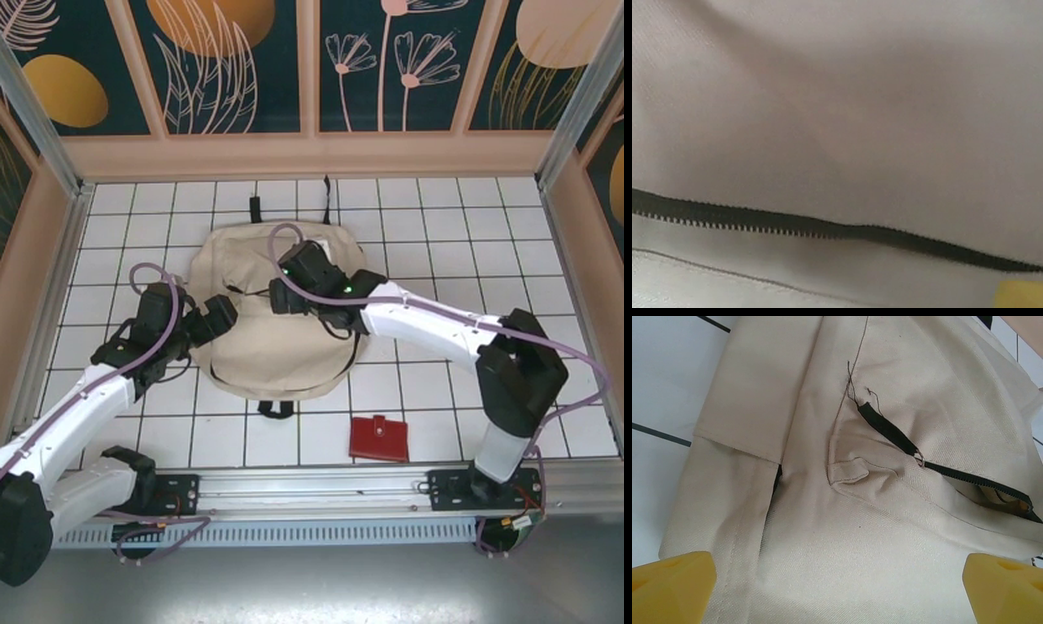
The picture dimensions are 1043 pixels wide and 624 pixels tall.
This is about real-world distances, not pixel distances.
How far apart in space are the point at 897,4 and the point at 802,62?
0.037 metres

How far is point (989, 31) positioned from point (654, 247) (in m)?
0.132

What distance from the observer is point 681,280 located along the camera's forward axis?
0.163 m

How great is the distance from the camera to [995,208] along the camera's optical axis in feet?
0.506

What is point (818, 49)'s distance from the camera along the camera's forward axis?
15.9 centimetres

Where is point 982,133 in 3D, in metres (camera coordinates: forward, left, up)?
(0.160, -0.045, 0.007)

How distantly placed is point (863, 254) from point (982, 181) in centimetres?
4.2

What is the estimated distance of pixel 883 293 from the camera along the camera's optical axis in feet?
0.507

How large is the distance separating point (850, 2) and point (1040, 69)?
65 millimetres

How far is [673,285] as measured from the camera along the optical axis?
0.538ft

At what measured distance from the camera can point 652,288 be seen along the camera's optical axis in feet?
0.546

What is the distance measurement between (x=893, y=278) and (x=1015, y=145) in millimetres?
56

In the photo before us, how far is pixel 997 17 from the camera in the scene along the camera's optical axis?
0.536 feet

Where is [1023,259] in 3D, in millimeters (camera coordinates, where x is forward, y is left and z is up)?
(151, -53, -30)

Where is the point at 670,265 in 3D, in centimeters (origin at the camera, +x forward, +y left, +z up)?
(16.1, 5.7, -3.8)

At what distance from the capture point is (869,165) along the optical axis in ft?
0.513

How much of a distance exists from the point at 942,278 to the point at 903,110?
0.053 meters

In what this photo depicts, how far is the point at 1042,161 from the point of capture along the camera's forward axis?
0.520 ft
